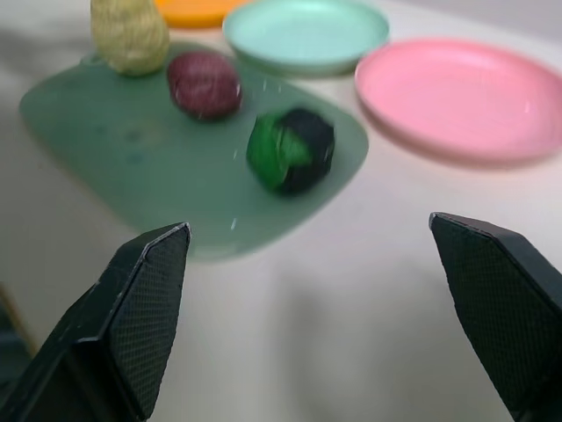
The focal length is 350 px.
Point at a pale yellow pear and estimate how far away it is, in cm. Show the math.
Position in the image: (129, 28)
Opposite edges: (93, 37), (169, 37)
Span in pixels = 169 − 93 = 76 px
True span ≈ 7.0 cm
Distance from the camera = focal length × true span / span in pixels = 350 × 7.0 / 76 = 32.2 cm
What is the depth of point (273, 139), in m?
0.22
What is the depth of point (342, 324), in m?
0.19
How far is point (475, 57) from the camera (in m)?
0.37
